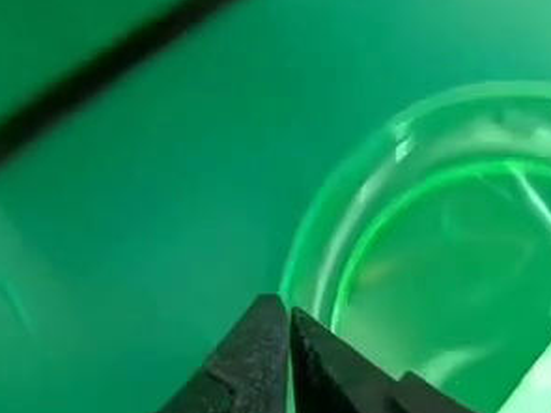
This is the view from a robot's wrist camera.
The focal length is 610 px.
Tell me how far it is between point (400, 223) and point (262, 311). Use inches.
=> around 3.2 in
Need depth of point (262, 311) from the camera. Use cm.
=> around 9.9 cm
